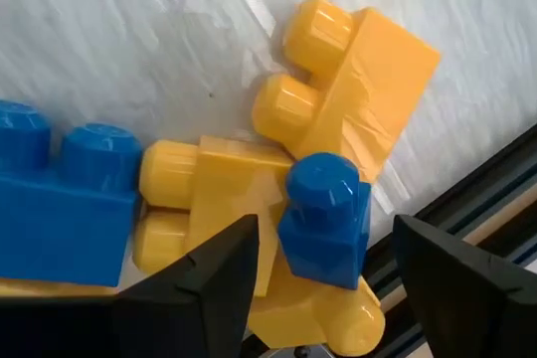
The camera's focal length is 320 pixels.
axial distance tip to the small blue block at [320, 219]: 0.019 m
finger alignment to the long blue block at [47, 199]: left by 0.101 m / up by 0.008 m
